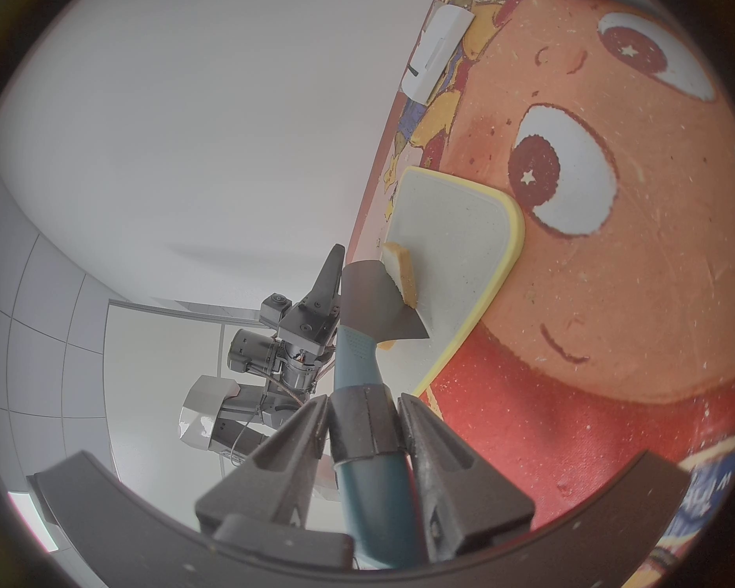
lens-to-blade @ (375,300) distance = 6.1 inches
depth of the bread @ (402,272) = 6.5 inches
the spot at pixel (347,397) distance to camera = 2.9 inches
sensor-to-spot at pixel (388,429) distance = 2.5 inches
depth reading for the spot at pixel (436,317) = 5.6 inches
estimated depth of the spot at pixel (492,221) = 3.7 inches
